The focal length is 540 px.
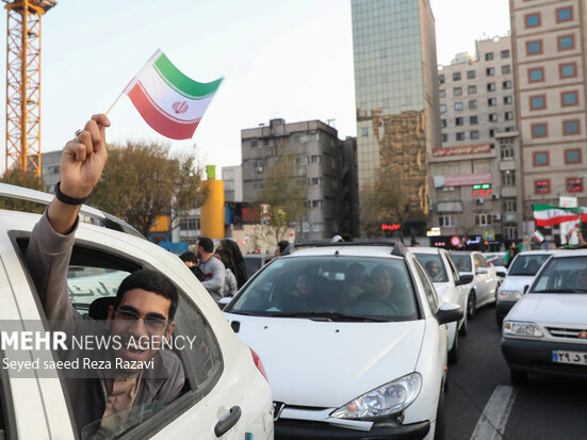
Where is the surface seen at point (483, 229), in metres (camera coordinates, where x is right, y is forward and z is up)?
(23.71, 67.13, -1.20)

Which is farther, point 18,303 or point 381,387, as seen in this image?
point 381,387

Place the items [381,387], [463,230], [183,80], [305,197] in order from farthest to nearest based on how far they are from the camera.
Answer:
1. [463,230]
2. [305,197]
3. [183,80]
4. [381,387]

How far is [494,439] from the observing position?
14.7 ft

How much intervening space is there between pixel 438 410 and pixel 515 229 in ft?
222

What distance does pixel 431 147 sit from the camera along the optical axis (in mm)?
76028

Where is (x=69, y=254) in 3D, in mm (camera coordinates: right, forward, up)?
(-598, 1441, -91)

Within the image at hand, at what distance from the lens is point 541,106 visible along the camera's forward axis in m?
60.6

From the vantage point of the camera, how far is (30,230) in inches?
55.5

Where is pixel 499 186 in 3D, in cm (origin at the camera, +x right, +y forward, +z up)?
(2532, 6612, 407)

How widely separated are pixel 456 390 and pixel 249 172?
7331 cm

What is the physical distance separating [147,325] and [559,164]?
6539 cm

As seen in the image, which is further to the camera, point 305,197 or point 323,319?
point 305,197

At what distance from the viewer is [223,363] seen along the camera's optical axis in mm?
2107

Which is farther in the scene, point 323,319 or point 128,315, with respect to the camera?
point 323,319

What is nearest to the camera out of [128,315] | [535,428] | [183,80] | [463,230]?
[128,315]

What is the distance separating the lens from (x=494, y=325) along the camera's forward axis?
438 inches

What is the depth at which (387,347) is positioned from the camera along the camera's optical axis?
3.62m

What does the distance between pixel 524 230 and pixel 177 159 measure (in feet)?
139

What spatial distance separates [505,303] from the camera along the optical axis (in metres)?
10.1

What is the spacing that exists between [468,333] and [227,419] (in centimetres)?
916

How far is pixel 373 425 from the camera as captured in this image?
3.13 meters

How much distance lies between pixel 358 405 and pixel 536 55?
6635 cm
